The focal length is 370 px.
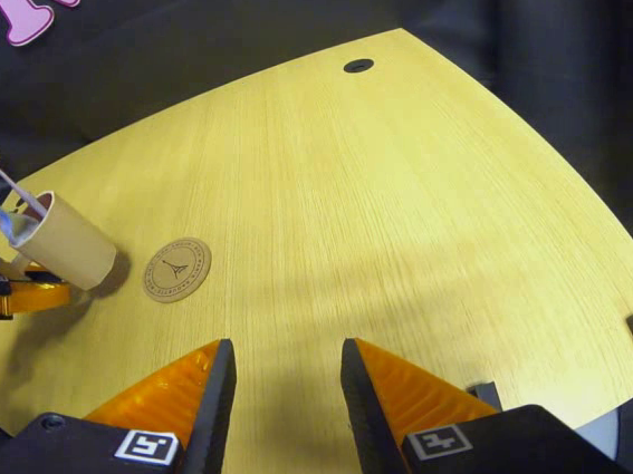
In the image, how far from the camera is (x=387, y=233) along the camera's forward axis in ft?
1.099

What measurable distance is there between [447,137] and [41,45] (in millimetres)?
756

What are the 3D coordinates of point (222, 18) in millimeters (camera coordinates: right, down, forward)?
(-170, -465, 543)

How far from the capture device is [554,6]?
1.412ft

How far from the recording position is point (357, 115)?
0.473 m

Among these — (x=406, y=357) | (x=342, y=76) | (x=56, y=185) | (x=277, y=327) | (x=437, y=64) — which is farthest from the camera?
(x=56, y=185)

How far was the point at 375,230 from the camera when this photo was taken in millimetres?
342

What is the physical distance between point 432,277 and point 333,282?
0.087m

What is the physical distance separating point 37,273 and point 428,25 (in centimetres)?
84.7

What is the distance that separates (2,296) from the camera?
0.253m

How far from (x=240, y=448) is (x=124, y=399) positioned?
0.621 feet

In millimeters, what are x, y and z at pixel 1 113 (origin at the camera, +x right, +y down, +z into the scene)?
(-703, -288, 525)

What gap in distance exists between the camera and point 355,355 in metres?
0.141

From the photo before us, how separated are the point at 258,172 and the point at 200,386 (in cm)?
38.0

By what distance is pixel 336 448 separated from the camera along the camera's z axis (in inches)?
8.64

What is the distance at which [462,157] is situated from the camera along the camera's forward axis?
365mm

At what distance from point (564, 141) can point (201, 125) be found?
785 millimetres

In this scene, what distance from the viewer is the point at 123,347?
1.083ft

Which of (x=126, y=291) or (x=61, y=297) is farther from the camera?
(x=126, y=291)

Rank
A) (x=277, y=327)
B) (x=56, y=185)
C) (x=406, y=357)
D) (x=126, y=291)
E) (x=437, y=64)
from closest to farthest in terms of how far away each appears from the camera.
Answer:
(x=406, y=357) → (x=277, y=327) → (x=126, y=291) → (x=437, y=64) → (x=56, y=185)

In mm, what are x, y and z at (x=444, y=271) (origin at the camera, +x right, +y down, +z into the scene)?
(109, 35, 290)

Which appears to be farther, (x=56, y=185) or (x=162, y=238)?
(x=56, y=185)
